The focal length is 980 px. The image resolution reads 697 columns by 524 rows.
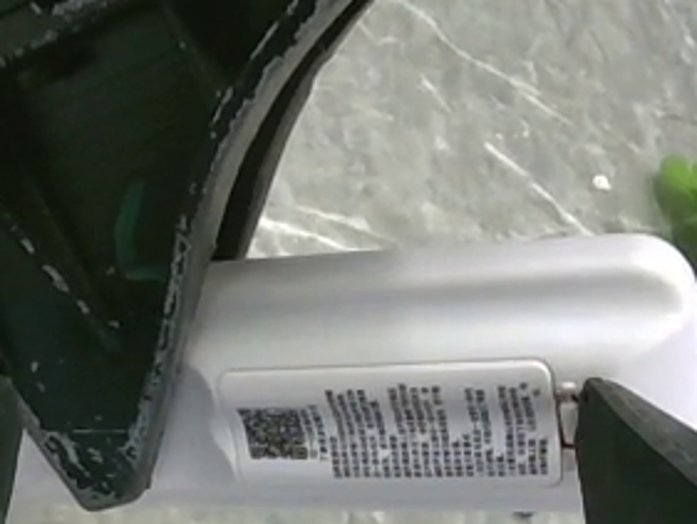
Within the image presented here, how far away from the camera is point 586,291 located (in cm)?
15.1

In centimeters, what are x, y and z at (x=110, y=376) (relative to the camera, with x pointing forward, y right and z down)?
(15.9, -3.9, 1.9)

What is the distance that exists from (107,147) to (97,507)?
68 mm

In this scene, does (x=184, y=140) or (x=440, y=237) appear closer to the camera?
(x=184, y=140)

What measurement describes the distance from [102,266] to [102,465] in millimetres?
38

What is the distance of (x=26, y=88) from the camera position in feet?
0.457

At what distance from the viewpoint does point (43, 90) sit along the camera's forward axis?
140 mm

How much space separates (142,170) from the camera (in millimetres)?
142

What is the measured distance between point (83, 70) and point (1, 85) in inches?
0.49

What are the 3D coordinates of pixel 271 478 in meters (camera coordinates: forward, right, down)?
(0.170, -0.014, 0.038)

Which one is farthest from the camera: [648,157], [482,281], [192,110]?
[648,157]

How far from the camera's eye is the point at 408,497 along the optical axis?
0.166 meters

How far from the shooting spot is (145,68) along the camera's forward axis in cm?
13.5

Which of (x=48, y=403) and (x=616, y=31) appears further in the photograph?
(x=616, y=31)

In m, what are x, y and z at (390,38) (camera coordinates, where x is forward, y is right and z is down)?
(0.477, 0.020, -0.108)

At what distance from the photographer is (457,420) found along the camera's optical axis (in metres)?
0.156

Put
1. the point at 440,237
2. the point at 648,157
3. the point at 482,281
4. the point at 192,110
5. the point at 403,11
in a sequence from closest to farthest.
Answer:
1. the point at 192,110
2. the point at 482,281
3. the point at 440,237
4. the point at 403,11
5. the point at 648,157

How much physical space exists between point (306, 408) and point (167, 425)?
27 mm

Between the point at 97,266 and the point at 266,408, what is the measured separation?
3.7cm

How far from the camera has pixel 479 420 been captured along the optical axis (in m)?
0.155

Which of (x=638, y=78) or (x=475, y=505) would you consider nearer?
(x=475, y=505)

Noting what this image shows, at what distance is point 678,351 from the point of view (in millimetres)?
148

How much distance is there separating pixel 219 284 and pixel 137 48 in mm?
50
